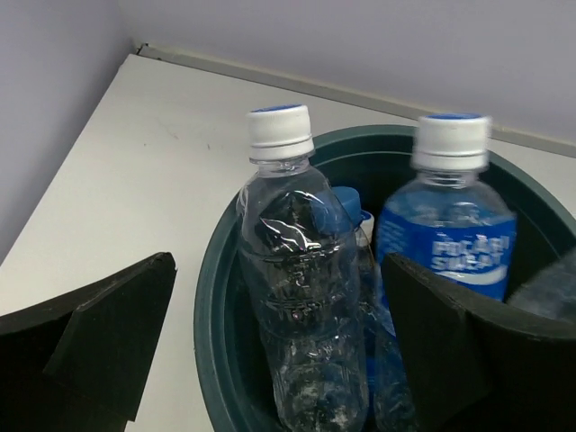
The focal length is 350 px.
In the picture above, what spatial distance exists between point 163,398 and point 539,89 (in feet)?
2.023

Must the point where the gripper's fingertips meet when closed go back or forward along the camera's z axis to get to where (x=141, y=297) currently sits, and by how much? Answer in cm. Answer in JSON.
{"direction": "back", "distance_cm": 2.9}

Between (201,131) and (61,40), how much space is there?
20.2 cm

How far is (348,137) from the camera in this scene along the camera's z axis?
0.776 feet

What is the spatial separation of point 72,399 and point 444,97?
1.903ft

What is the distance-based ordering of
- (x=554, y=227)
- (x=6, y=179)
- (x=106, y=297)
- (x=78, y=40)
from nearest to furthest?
(x=106, y=297)
(x=554, y=227)
(x=6, y=179)
(x=78, y=40)

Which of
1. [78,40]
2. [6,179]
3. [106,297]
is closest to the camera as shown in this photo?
[106,297]

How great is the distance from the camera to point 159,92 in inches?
20.83

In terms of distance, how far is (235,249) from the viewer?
0.196 m

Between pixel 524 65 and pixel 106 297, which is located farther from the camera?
pixel 524 65

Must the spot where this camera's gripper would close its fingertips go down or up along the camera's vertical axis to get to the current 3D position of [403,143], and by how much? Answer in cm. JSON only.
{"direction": "up", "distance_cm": 6.9}

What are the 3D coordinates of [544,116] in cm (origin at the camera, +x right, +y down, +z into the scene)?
(37.7, -15.6, 51.8)

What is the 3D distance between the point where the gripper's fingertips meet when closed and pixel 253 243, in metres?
0.040

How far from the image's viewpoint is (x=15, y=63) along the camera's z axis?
394mm

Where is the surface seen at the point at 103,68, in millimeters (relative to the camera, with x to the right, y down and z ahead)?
(-286, -233, 534)

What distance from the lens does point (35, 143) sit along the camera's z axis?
44.9 cm

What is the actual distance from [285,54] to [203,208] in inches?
10.63

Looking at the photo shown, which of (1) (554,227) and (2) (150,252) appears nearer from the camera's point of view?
(1) (554,227)

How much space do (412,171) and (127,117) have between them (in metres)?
0.428

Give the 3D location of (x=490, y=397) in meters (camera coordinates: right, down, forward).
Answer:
(0.041, 0.036, 0.071)

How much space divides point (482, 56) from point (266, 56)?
0.999 feet

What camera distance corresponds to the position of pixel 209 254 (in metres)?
0.186

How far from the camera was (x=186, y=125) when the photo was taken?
50.8cm

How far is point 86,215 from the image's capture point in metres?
0.446

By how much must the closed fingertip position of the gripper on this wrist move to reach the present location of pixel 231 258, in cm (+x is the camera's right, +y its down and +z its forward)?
(-2.6, 0.5, 4.5)

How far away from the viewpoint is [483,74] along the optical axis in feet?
1.580
